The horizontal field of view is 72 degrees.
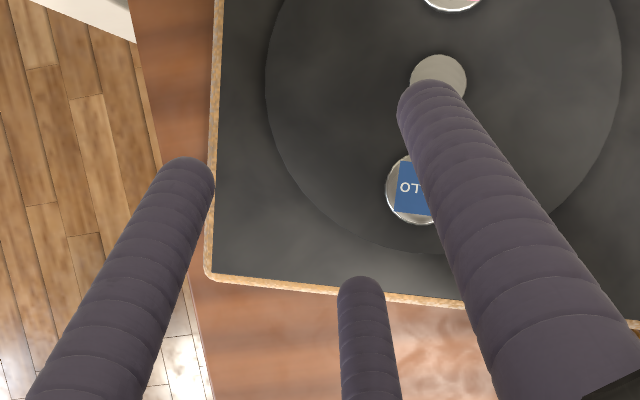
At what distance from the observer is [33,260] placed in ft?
3.886

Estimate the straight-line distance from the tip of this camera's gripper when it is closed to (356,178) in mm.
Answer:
127

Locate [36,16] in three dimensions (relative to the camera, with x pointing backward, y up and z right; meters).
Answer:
(-1.090, 0.450, -0.695)

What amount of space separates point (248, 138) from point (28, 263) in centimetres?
118.7

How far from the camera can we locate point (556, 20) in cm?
24.3

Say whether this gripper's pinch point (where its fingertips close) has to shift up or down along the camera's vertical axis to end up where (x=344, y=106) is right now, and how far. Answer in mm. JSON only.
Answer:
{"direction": "up", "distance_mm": 52}

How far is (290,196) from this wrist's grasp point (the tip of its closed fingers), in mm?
141

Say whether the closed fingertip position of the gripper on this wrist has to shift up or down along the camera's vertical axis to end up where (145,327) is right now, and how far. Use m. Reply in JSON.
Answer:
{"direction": "down", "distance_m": 0.025}

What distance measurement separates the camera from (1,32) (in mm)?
1104

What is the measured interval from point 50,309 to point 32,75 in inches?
24.17

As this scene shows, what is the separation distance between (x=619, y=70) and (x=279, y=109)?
190mm

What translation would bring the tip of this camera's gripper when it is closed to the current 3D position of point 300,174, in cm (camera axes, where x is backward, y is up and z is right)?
(-12.7, 1.3, -1.3)

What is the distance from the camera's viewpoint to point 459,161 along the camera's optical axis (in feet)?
0.262

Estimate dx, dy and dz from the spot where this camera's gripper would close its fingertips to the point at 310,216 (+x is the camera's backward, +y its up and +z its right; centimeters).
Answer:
(-14.1, -1.3, -0.7)

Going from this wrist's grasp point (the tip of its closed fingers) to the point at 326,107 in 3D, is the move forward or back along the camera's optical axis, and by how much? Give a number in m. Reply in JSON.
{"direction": "forward", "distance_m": 0.120}

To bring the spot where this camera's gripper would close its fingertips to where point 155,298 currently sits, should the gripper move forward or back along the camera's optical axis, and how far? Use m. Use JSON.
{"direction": "back", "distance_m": 0.055}

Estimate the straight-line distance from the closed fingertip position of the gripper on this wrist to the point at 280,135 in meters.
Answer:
0.133

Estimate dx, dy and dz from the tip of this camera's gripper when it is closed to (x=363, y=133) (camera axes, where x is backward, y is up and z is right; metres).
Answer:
(-0.120, 0.037, 0.024)

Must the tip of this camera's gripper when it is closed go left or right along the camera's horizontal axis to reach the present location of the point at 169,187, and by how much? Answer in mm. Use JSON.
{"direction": "left", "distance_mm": 39}

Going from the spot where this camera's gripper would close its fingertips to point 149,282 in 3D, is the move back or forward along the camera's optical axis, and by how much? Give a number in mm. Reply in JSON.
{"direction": "back", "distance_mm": 53}
